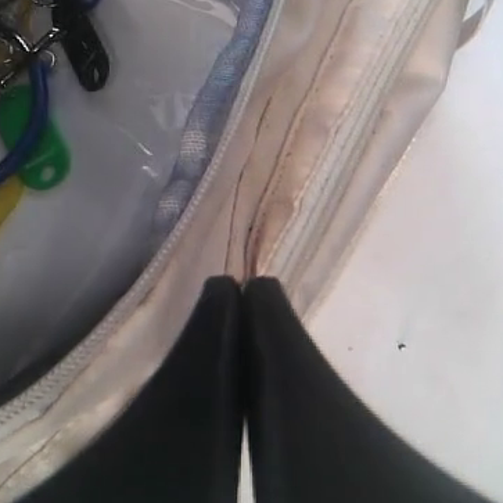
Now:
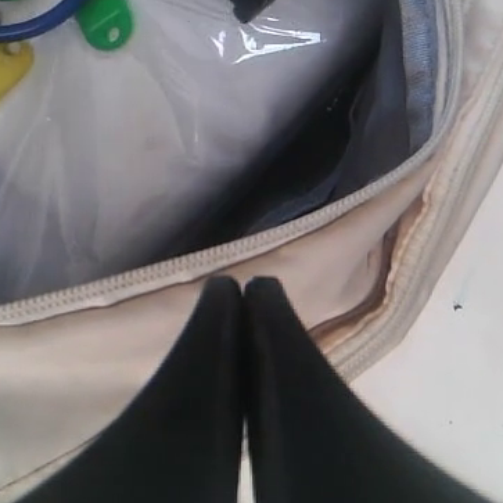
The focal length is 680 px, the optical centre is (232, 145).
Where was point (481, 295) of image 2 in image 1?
[423, 333]
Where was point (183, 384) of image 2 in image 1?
on the gripper
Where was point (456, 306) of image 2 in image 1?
[400, 346]
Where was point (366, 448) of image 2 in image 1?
on the gripper
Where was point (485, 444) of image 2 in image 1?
hidden
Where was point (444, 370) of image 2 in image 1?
[393, 410]
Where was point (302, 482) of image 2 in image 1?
on the gripper
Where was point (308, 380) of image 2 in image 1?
on the gripper
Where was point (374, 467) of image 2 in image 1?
on the gripper
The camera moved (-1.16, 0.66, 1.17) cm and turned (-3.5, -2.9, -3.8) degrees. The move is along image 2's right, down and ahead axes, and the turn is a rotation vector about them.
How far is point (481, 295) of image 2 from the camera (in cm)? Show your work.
In image 1: (423, 333)
Lens distortion: small
Corrected for the turn = (423, 333) rotated by (3.5, 2.9, 3.8) degrees = (446, 305)
Shift in x = 446 - 481 = -35 px
Pixels from centre = 446 - 232 = 214 px
Depth = (focal length * move right - pixels from centre * move ahead) / shift = (680 * (-1.16) - 214 * 1.17) / (-35) = (-788.8 - 250.38) / (-35) = -1039.18 / (-35) = 29.7 cm
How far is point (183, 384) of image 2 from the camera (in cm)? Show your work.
In image 1: it moves with the camera, so can't triangulate
Depth by eye ≈ 8.2 cm
